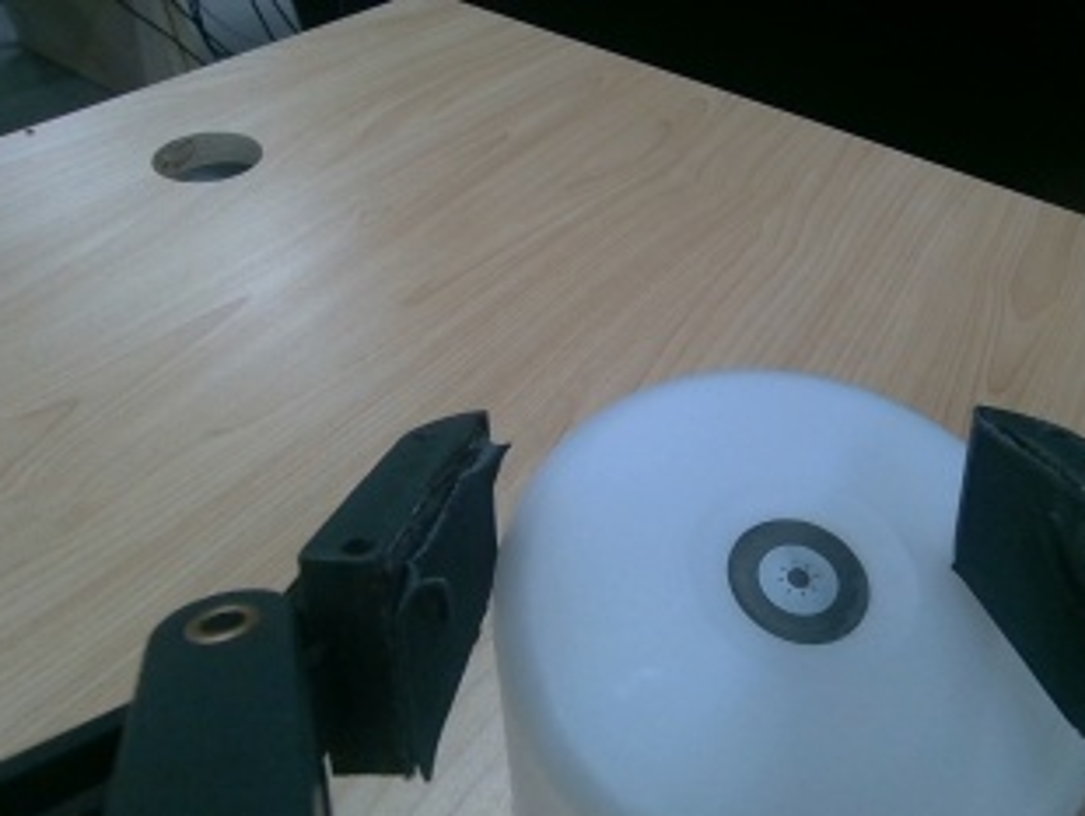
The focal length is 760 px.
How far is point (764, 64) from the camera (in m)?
0.537
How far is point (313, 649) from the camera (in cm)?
6.8
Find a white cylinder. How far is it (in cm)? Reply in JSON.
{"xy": [764, 674], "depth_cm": 8.2}
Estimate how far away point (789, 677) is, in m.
0.082
